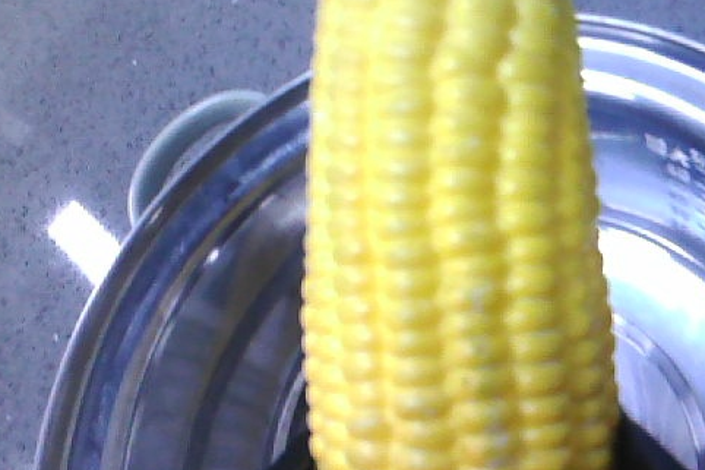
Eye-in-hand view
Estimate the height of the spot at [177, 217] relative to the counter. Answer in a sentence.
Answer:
It's 13.3 centimetres up.
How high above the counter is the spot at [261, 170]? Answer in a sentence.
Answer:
Its height is 12.8 centimetres.
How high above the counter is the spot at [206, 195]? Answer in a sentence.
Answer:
Its height is 13.2 centimetres.
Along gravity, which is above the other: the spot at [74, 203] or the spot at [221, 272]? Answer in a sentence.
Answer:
It's the spot at [221, 272].
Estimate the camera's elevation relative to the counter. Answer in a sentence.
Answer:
The camera is at 30.0 centimetres.
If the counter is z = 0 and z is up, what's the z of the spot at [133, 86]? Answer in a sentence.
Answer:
Its height is 0.0 centimetres.
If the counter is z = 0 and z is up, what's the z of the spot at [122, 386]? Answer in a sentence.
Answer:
It's 12.4 centimetres up.
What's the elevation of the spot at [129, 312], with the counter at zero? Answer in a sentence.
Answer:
Its height is 13.0 centimetres.
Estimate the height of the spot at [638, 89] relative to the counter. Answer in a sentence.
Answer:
Its height is 12.8 centimetres.
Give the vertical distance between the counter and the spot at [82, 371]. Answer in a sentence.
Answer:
It's 13.3 centimetres up.
